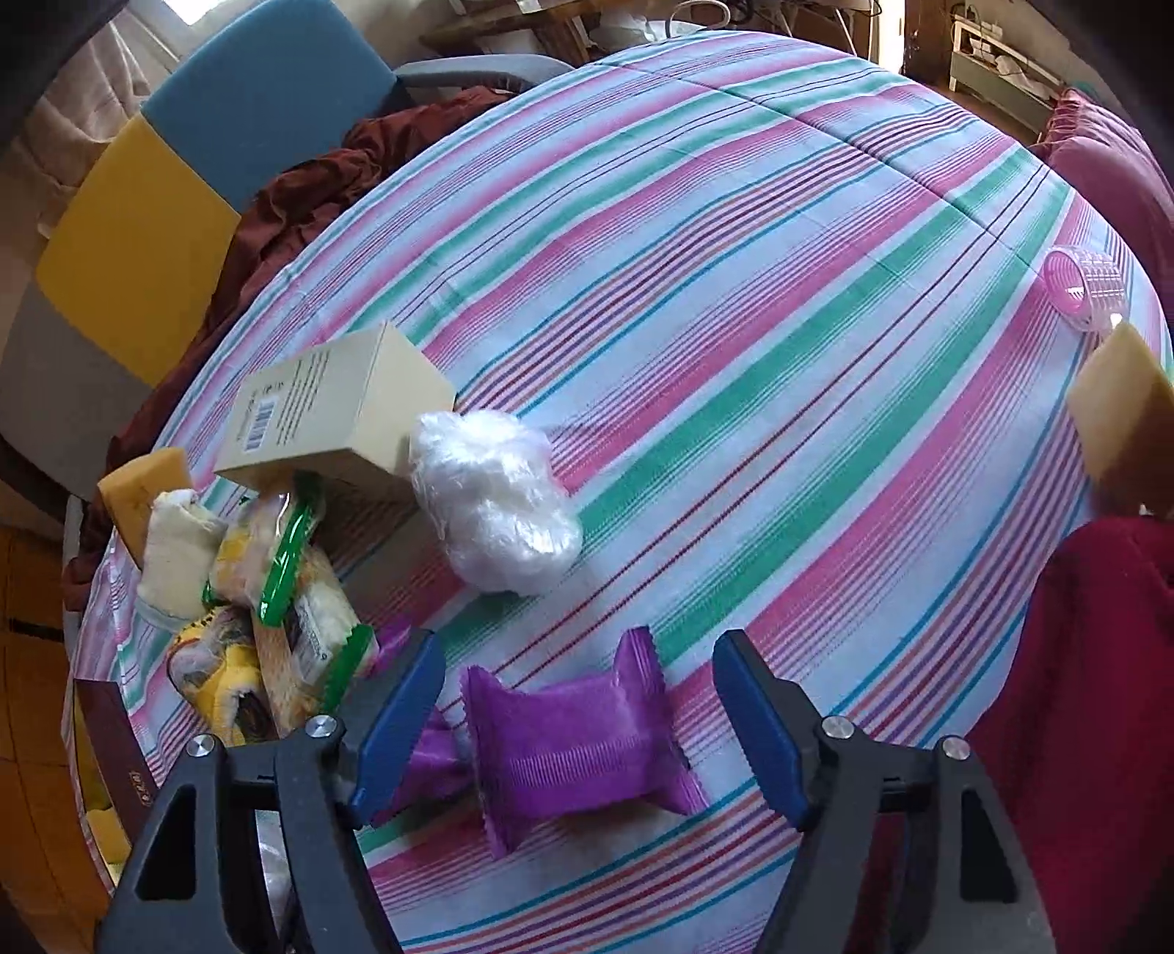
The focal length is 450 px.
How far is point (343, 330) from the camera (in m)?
0.22
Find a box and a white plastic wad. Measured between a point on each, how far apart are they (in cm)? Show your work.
Box: pixel (331, 412), depth ≈ 13.1 cm
White plastic wad: pixel (500, 500), depth ≈ 12.7 cm
Gap across the image ≈ 6.7 cm
Depth gap = 13.1 − 12.7 = 0.4 cm
Distance = √(gap across the image² + depth gap²) = √(6.7² + 0.4²) = 6.7 cm
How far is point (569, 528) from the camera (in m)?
0.13
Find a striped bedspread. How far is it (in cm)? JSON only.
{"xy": [734, 331], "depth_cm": 15.2}
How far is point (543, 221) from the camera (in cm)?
20.0
